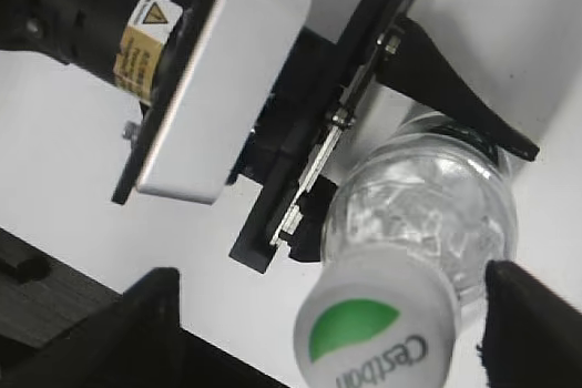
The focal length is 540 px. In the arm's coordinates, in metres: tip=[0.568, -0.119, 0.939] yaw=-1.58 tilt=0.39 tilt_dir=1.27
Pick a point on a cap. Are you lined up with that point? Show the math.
Cap: pixel (369, 349)
Spot straight below the gripper: (333, 308)
Error right in the picture: about 0.014 m
Error up in the picture: about 0.005 m (measured parallel to the ground, though from here the point appears below the landing spot)
Picture right, in the arm's axes = (cos(yaw), sin(yaw)) = (cos(-1.58), sin(-1.58)) = (-0.009, -1.000)
Picture up, in the arm's axes = (-sin(yaw), cos(yaw)) = (1.000, -0.009)
Move = error right * picture right + error up * picture up = 0.014 * (-0.009, -1.000) + 0.005 * (1.000, -0.009) = (0.005, -0.014) m
Target = tip + move = (0.568, -0.119) + (0.005, -0.014) = (0.573, -0.133) m
Length of the move = sqrt(0.005^2 + (-0.014)^2) = 0.015 m
Lined up (within 0.02 m)? 0.015 < 0.02, so yes
